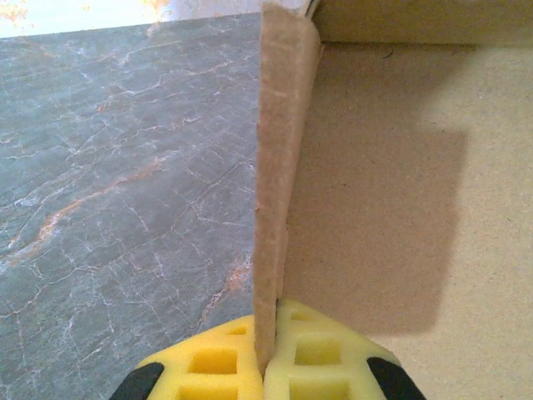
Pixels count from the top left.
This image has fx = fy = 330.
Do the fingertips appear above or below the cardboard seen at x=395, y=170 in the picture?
below
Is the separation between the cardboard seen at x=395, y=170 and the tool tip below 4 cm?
no
